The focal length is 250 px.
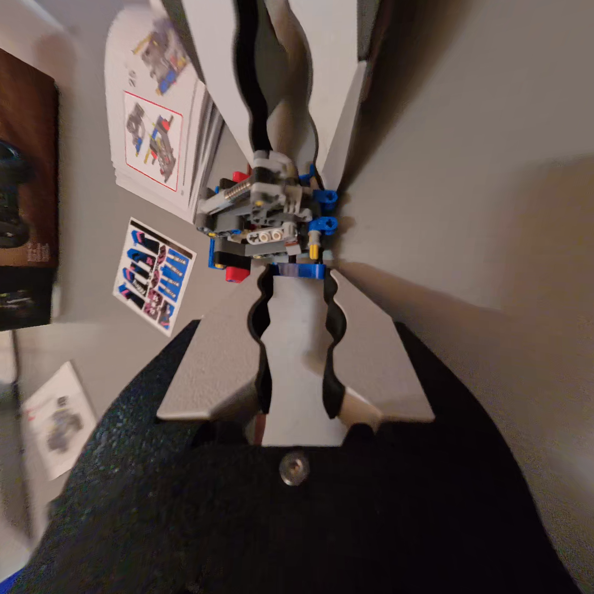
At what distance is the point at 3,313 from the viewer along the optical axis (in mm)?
250

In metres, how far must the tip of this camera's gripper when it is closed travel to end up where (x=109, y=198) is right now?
0.21

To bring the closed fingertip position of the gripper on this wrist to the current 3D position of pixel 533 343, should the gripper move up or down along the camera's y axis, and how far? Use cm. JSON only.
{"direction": "down", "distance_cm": 3.7}

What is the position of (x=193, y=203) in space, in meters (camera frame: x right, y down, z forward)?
(-0.080, -0.073, 0.193)

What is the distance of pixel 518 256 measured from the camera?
0.12m

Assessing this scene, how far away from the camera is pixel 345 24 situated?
89mm

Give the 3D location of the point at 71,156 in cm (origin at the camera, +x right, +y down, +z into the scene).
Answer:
(-23.1, -14.5, 25.6)

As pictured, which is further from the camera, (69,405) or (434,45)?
(69,405)

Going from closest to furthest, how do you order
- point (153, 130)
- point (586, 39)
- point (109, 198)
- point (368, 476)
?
point (368, 476) → point (586, 39) → point (153, 130) → point (109, 198)

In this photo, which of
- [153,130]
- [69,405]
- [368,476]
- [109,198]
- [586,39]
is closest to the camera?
[368,476]

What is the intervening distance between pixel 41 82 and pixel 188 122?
208mm

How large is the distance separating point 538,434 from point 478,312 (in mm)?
64

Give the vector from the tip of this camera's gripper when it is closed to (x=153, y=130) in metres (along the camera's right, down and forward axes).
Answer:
(-0.108, -0.111, 0.035)

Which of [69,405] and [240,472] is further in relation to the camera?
[69,405]

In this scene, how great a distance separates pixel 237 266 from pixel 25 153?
27.1 cm

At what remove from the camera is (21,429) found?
0.35m

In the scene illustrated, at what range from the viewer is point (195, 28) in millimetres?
106

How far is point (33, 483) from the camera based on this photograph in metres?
0.35

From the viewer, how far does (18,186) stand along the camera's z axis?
0.787 ft

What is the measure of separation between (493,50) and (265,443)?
0.26 m

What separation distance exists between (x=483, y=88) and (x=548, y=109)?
30mm

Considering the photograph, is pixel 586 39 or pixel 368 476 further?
pixel 586 39

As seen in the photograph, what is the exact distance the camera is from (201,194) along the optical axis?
0.451 feet

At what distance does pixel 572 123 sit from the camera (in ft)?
0.36

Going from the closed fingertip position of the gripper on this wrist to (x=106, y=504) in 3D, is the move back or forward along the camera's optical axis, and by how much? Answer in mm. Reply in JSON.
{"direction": "back", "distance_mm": 105}

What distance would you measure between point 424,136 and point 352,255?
71 mm

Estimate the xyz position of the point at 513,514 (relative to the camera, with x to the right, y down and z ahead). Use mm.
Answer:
(41, 41, 47)
